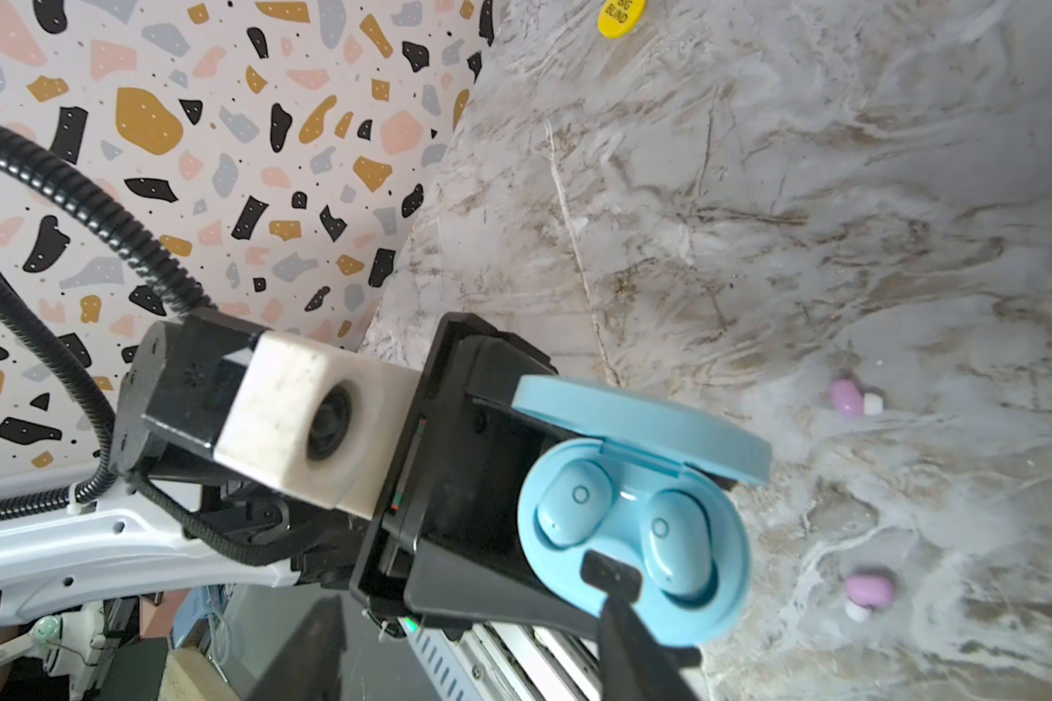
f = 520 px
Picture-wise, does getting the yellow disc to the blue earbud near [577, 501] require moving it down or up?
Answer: down
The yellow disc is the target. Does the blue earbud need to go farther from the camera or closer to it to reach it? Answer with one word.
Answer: farther
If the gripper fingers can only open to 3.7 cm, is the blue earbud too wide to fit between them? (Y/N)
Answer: N
